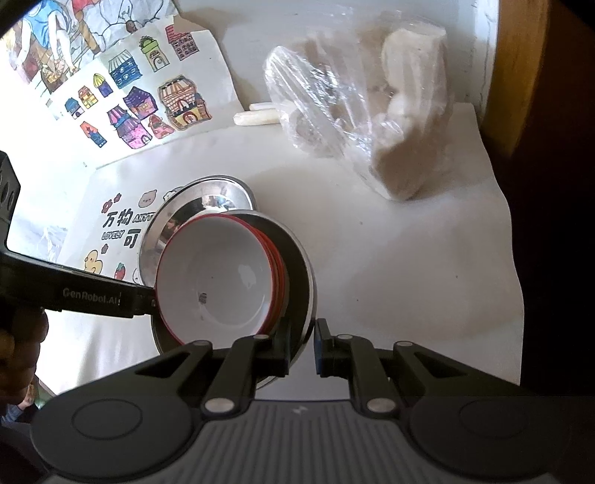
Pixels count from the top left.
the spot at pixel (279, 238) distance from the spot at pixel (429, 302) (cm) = 14.6
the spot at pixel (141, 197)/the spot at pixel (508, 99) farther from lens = spot at pixel (141, 197)
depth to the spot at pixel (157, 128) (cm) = 41.2
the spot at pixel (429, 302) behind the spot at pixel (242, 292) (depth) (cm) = 5.3
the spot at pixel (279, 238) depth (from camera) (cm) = 15.7
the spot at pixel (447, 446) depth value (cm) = 3.8
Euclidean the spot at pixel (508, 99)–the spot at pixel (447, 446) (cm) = 32.2
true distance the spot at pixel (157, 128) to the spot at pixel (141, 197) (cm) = 13.6
